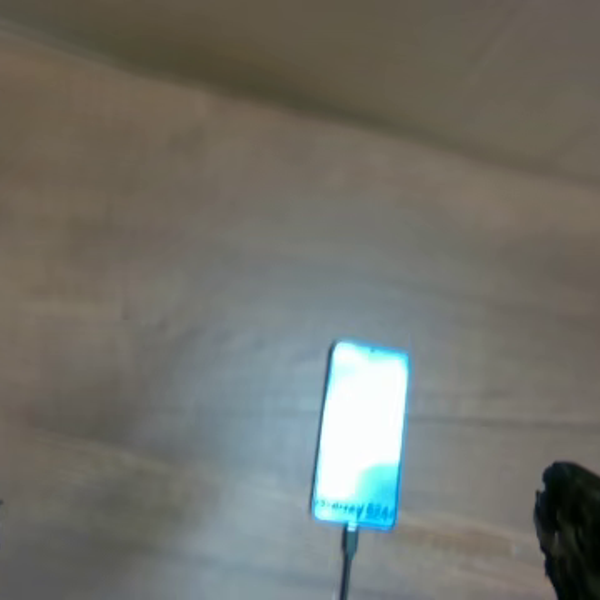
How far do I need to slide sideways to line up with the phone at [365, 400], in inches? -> 4.2 in to the right, approximately.
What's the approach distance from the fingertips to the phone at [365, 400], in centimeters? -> 33.9 cm more.
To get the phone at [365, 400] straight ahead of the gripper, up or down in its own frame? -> Shift down.
